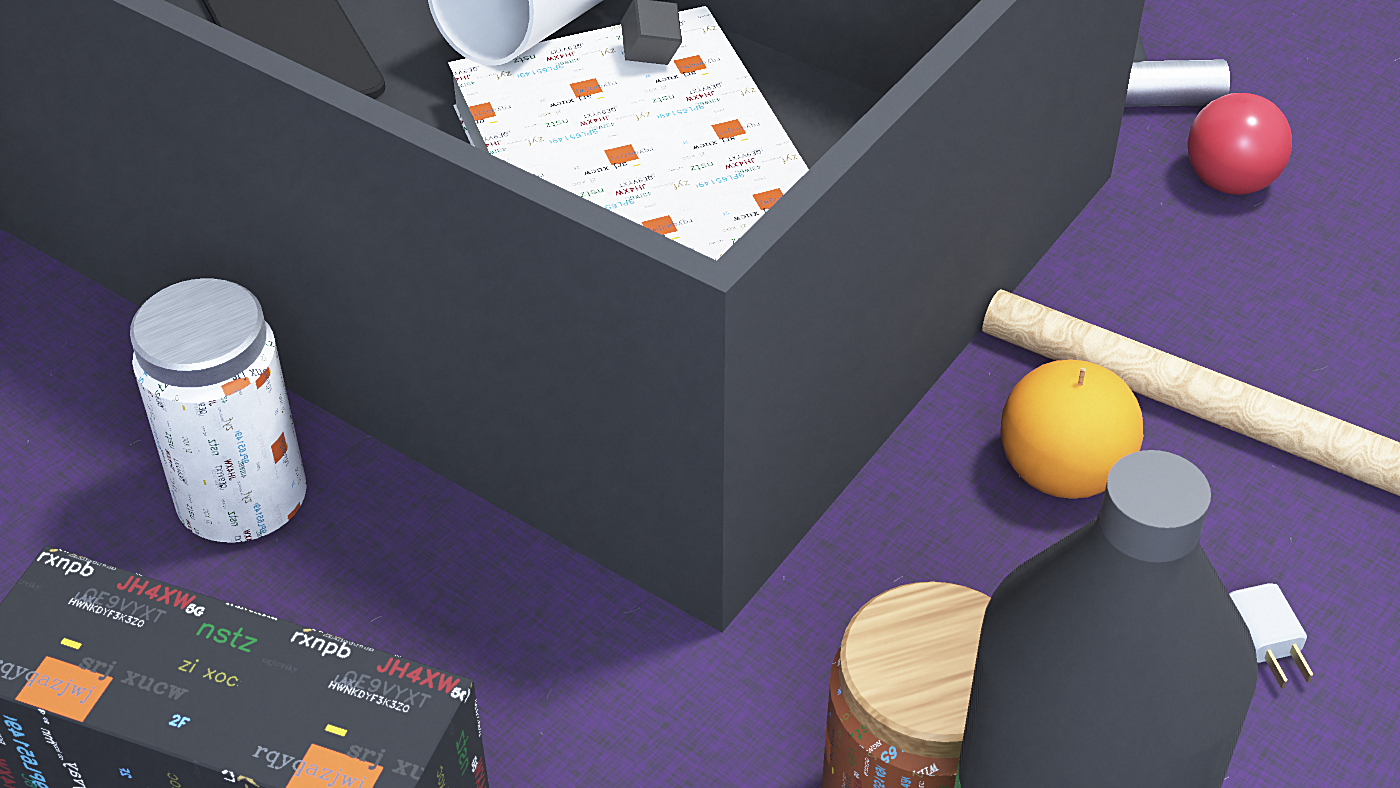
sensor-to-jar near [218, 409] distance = 35.2 inches
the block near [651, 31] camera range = 44.9 inches
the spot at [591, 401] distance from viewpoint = 34.3 inches
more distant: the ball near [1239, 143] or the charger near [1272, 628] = the ball
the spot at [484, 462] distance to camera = 37.9 inches
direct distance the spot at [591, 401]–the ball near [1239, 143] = 17.3 inches
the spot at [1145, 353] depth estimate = 40.1 inches
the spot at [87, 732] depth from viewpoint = 25.0 inches
